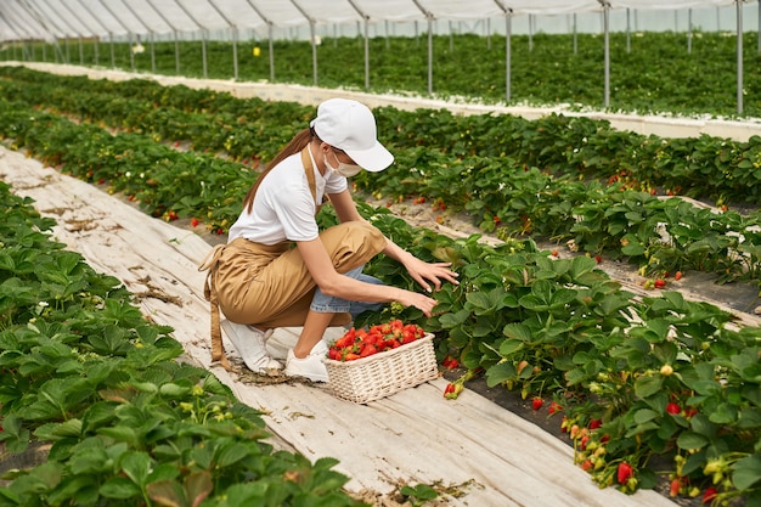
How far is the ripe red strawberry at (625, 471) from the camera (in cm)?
290.6
